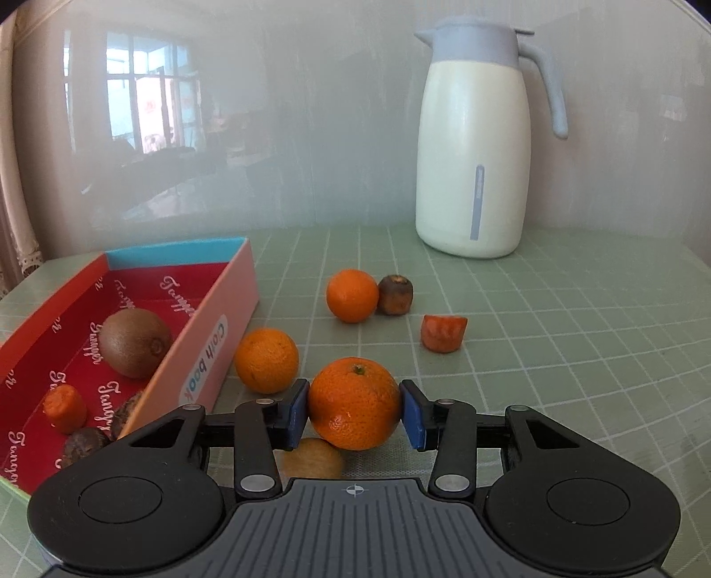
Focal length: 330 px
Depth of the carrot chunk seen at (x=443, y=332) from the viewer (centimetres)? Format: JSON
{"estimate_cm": 20.7}
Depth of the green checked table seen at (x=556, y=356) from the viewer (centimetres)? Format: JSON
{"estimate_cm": 20.5}
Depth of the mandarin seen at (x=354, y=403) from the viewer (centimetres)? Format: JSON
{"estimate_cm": 11.9}
